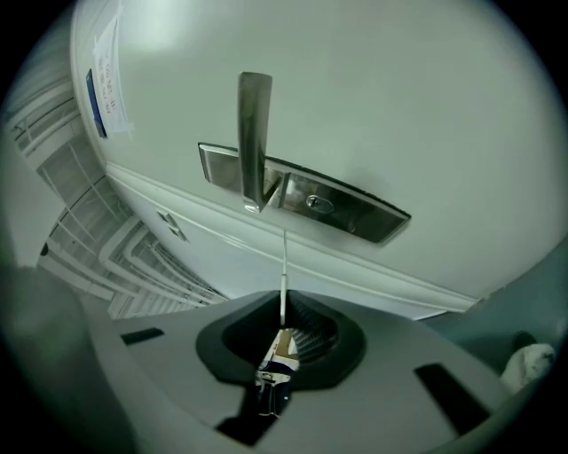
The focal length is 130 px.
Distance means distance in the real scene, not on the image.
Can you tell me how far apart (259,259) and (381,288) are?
1.175 feet

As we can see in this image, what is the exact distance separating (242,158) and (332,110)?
3.91 inches

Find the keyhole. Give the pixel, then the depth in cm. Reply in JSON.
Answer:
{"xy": [313, 203], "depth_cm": 18.0}

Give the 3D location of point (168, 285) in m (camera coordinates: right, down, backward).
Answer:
(-1.612, 0.813, -1.388)

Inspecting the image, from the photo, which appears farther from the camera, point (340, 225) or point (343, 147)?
point (340, 225)

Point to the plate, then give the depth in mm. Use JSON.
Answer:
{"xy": [347, 205], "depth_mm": 164}

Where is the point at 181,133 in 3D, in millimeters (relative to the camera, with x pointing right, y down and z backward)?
(-175, -154, -163)

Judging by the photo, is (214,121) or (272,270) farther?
(272,270)

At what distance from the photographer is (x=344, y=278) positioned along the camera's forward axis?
0.988ft

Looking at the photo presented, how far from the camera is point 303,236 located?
263 millimetres

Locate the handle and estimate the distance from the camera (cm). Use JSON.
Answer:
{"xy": [252, 136], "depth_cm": 9.0}

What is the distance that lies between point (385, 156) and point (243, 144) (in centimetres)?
14.3

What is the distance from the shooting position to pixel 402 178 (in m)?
0.123

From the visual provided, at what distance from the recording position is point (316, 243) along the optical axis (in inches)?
10.51

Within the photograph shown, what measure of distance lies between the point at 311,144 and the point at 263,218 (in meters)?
0.163

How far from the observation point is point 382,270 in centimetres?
26.2

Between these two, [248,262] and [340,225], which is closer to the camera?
[340,225]

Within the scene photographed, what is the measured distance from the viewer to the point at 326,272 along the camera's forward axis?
0.304m

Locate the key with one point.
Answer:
(283, 278)

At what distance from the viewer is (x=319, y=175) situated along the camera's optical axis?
6.17 inches

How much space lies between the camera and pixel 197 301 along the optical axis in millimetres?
2283
